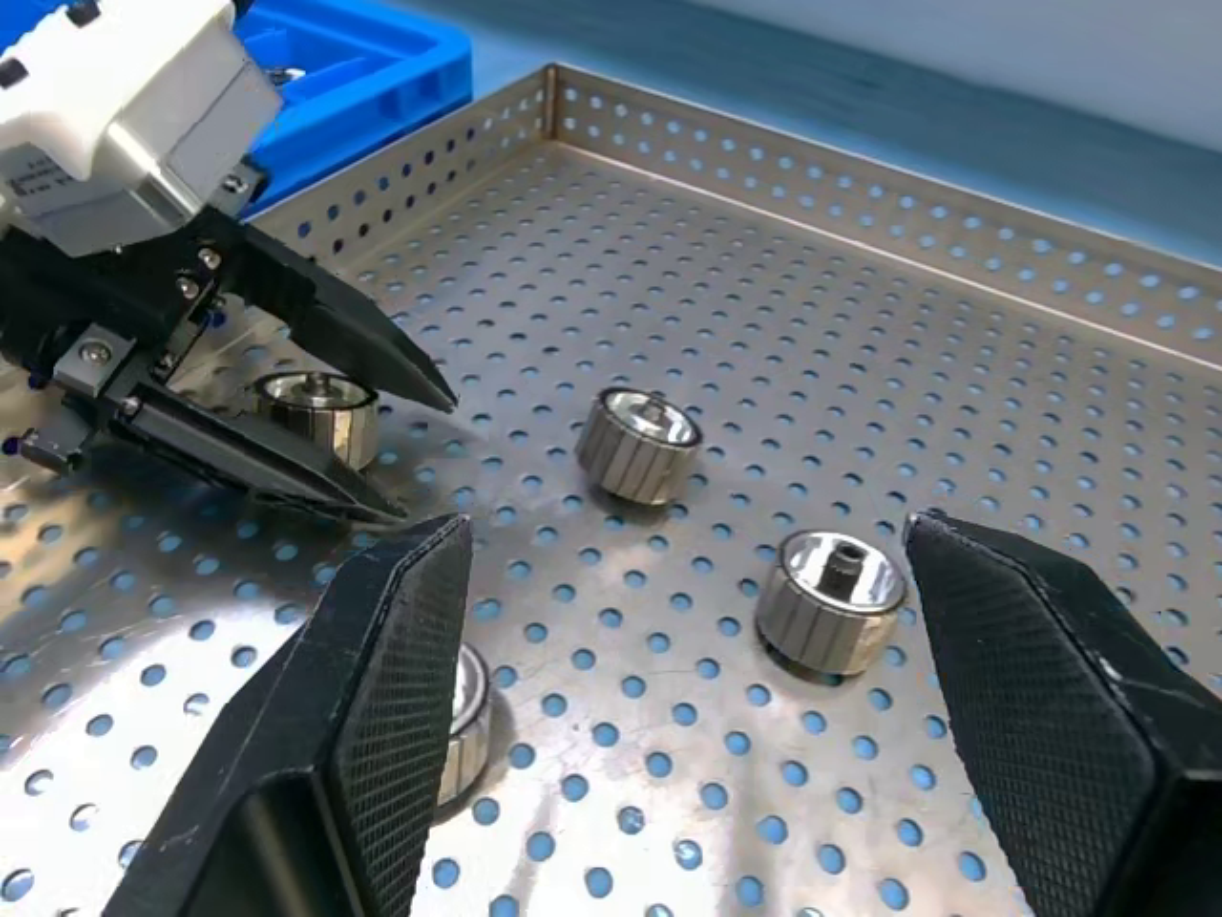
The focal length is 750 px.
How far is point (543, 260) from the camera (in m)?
0.328
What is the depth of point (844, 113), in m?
0.439
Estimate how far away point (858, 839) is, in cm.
17.4
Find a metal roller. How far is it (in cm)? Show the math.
Pixel: (638, 444)
Endpoints: (584, 425), (691, 468)
Apparent size = sqrt((691 - 584)**2 + (468 - 425)**2) = 115 px
Physical size ~ 3.5 cm
Distance = focal length * physical size / apparent size = 750 * 3.5 / 115 = 22.8 cm
